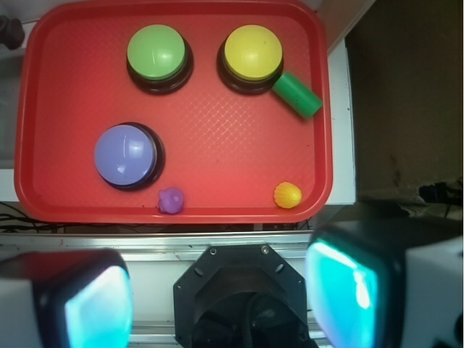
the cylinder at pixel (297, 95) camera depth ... 28.7 cm
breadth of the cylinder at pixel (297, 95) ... 3.0 cm
